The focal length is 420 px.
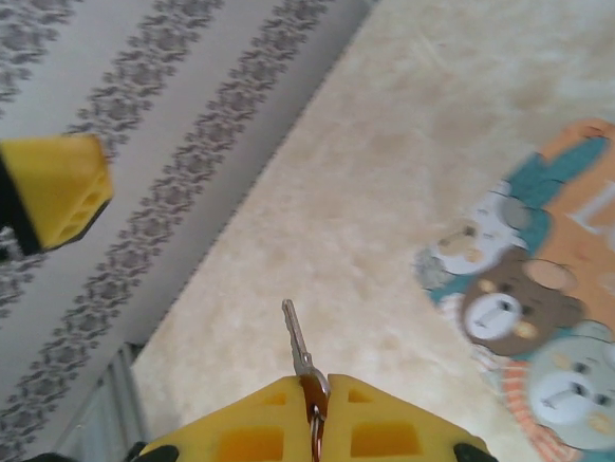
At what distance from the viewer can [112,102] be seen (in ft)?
1.89

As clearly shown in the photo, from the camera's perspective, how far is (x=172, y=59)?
23.65 inches

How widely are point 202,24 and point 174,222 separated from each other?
297 millimetres

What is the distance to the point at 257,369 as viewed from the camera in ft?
1.37

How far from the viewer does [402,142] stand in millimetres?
439

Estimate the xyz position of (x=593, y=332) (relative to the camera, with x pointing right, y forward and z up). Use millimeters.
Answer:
(120, 171, -42)

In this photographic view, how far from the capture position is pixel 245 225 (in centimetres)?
58.6

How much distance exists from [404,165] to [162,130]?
38.0 centimetres

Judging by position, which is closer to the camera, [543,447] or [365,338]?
[543,447]

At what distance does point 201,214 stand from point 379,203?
1.182 ft

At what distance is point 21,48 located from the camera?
1.683ft

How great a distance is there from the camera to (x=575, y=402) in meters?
0.16

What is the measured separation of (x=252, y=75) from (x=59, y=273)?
1.365 ft

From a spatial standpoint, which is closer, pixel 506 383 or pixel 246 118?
pixel 506 383

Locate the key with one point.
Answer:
(298, 346)

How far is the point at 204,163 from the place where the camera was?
66.2cm

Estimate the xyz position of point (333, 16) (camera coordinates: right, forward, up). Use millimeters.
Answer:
(43, 702, 359)

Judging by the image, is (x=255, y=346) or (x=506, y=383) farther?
(x=255, y=346)
